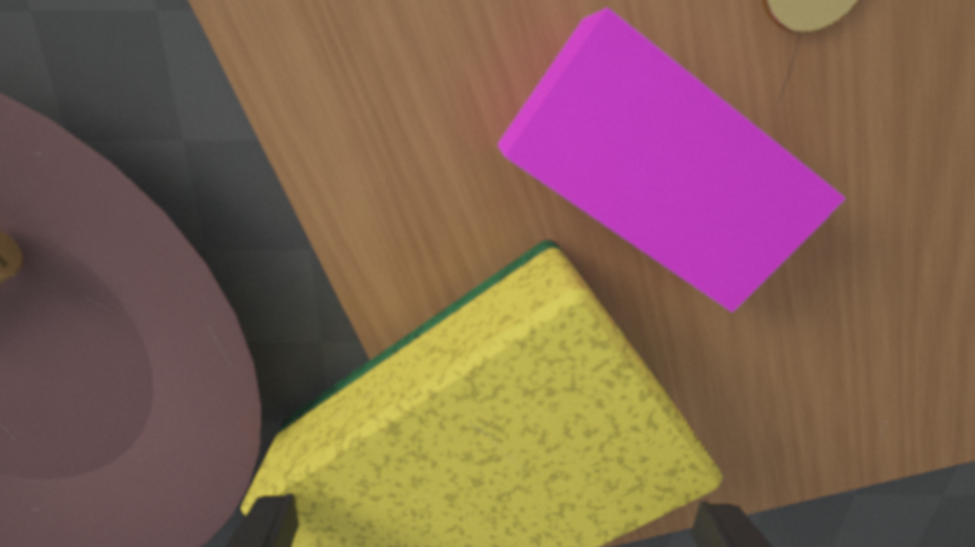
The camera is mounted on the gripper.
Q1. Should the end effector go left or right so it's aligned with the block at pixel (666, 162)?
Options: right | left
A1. right

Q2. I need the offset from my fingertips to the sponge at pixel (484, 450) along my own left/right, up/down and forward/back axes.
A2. 0.1 inches to the left, 0.6 inches up, 0.1 inches forward.

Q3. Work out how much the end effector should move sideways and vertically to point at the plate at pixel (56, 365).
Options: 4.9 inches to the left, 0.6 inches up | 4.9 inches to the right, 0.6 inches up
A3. 4.9 inches to the left, 0.6 inches up

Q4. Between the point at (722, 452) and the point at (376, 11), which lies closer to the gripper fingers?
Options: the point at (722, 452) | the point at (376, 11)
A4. the point at (722, 452)

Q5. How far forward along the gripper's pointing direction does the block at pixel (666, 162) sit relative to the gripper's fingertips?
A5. 0.8 inches.

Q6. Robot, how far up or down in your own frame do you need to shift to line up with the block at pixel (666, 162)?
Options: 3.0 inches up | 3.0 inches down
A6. 3.0 inches up

